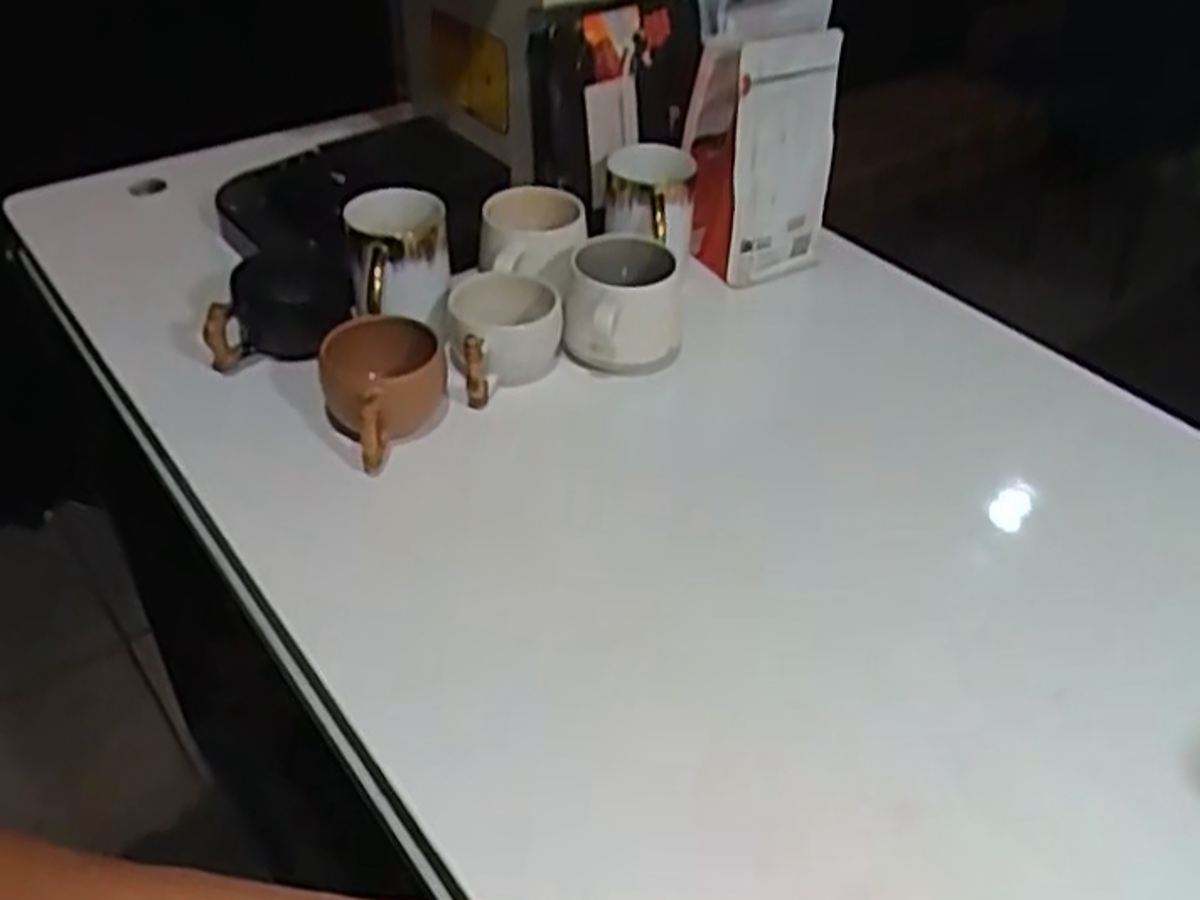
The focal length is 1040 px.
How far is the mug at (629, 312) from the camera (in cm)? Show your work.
Edge pixels: (622, 235), (622, 373)
Physical size ≈ 10.2 cm
Apparent size = 373 - 235 = 138 px
Depth = focal length · physical size / apparent size = 1040 · 10.2 / 138 = 76.9 cm
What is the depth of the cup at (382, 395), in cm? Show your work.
Edge pixels: (377, 315), (377, 474)
Physical size ≈ 10.7 cm
Apparent size = 474 - 315 = 159 px
Depth = focal length · physical size / apparent size = 1040 · 10.7 / 159 = 70.0 cm
